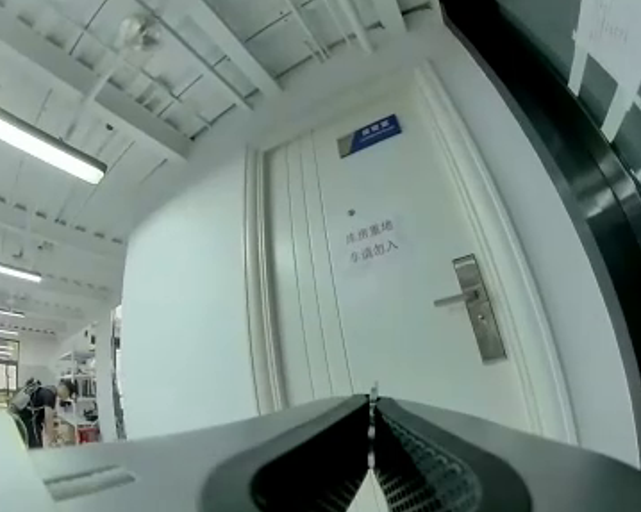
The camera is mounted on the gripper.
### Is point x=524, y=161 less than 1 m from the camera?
yes

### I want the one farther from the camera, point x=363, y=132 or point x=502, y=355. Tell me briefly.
It would be point x=363, y=132.

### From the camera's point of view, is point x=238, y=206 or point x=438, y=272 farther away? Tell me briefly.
Point x=238, y=206 is the more distant one.

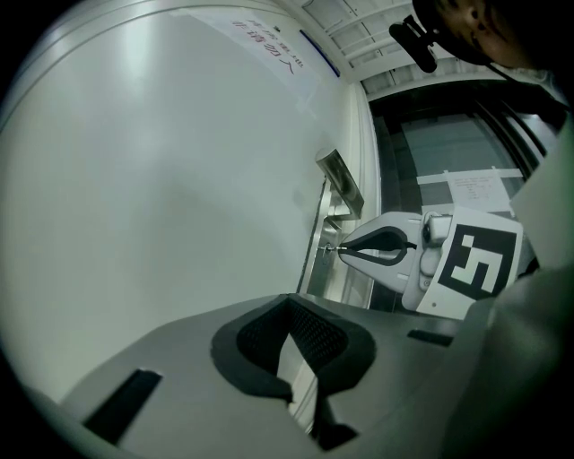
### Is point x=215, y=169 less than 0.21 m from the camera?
yes

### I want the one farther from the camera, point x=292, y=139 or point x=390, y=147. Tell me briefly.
It would be point x=390, y=147.

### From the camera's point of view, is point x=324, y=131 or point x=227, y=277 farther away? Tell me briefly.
Point x=324, y=131 is the more distant one.

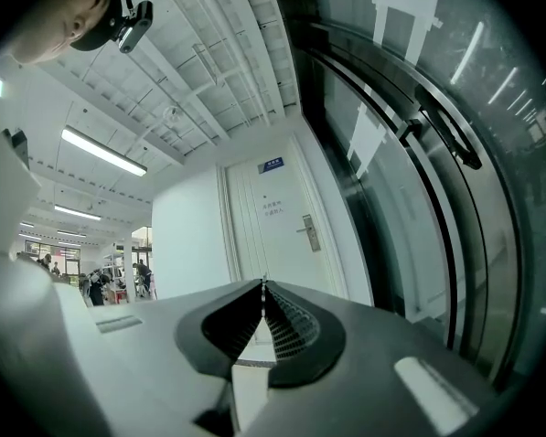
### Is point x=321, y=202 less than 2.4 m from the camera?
yes

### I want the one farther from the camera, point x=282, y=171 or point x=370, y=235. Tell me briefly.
It would be point x=282, y=171.

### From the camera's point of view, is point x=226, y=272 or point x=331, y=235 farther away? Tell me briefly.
Point x=226, y=272 is the more distant one.

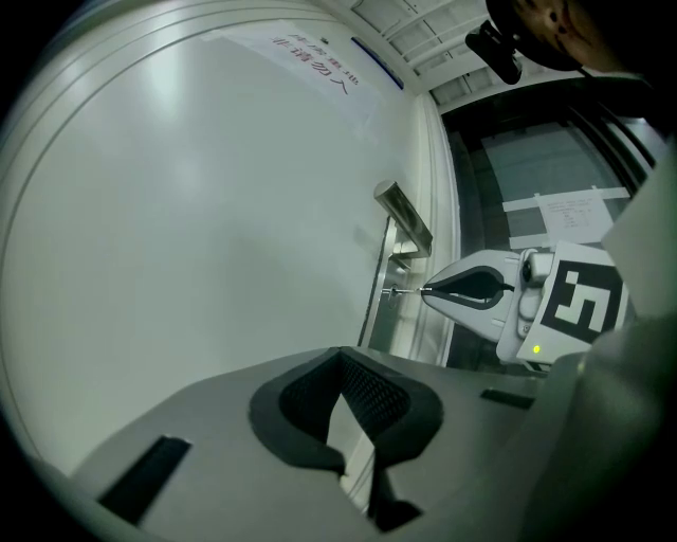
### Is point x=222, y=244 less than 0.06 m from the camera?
no

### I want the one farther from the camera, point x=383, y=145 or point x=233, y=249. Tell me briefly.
It would be point x=383, y=145.

